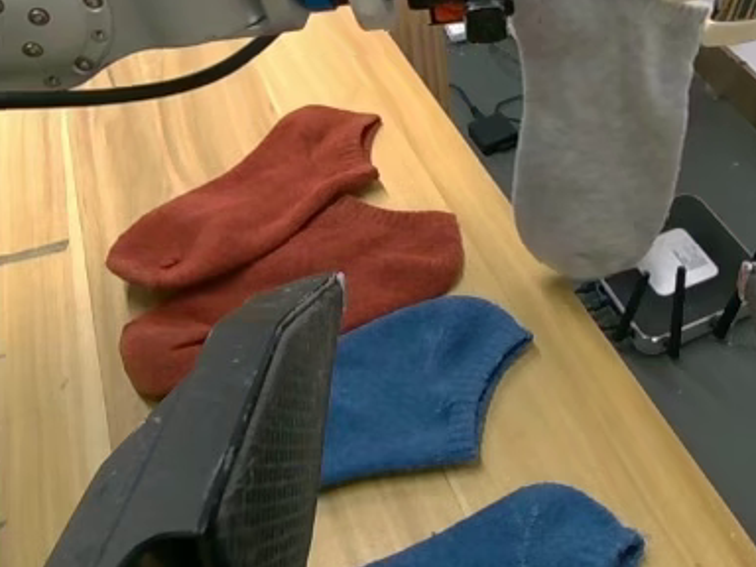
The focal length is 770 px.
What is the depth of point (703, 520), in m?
0.329
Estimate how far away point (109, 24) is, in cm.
24.3
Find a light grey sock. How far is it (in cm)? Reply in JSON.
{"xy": [607, 50], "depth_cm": 31.4}
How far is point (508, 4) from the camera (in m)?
0.259
